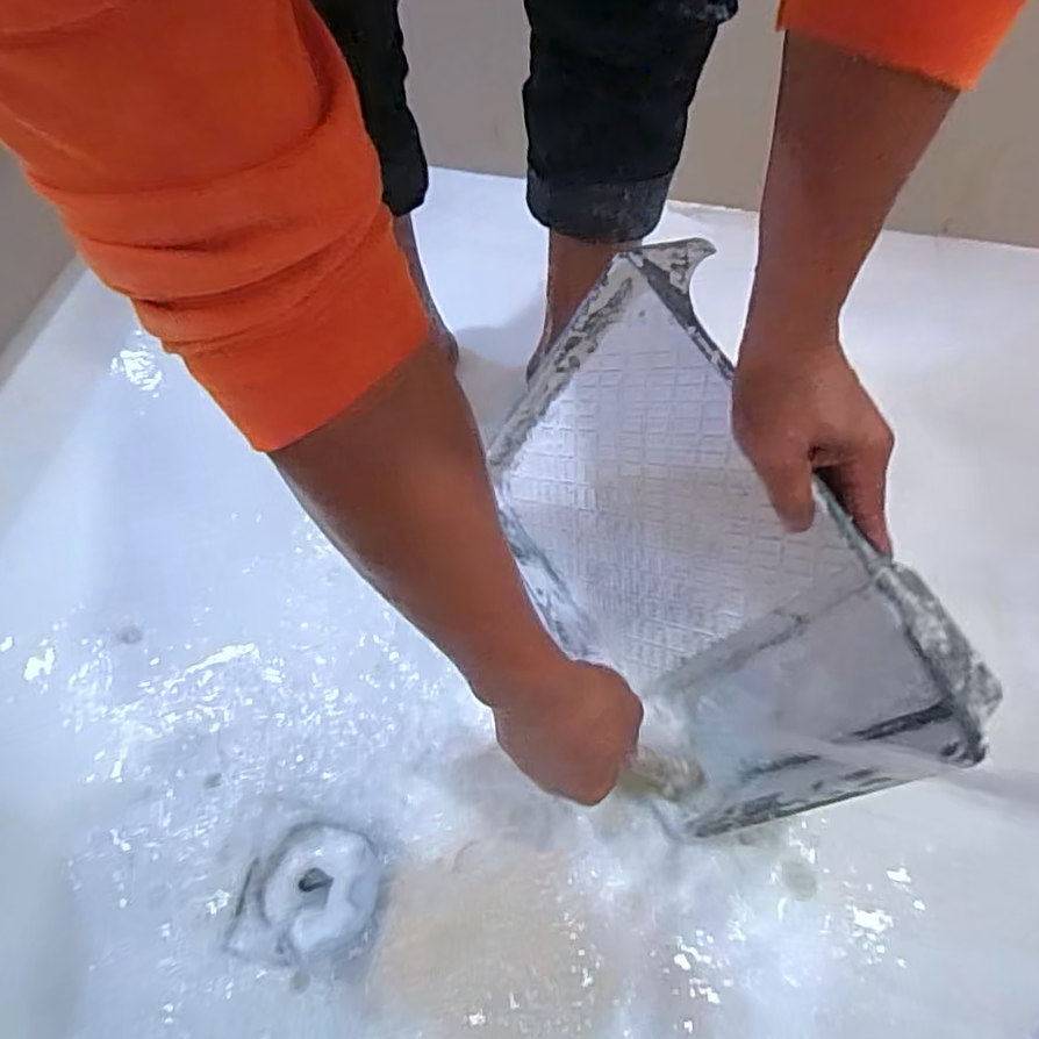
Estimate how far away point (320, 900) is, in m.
0.58
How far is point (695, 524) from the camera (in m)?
0.47
